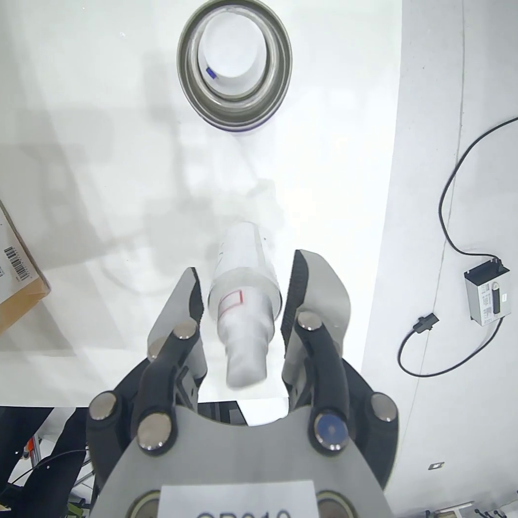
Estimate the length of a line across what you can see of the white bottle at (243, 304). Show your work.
Physical size ~ 3.4 cm
Edges: (209, 313), (280, 295)
Size in the image = sqrt((280 - 209)**2 + (313 - 295)**2) = 73 px
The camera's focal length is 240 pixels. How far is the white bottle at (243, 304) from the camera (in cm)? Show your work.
Depth = focal length * physical size / size in the image = 240 * 3.4 / 73 = 11.2 cm
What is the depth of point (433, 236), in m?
0.81
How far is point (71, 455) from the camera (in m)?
0.76
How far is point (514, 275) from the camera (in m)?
0.88
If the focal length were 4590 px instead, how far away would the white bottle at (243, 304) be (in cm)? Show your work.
Depth = focal length * physical size / size in the image = 4590 * 3.4 / 73 = 213.8 cm
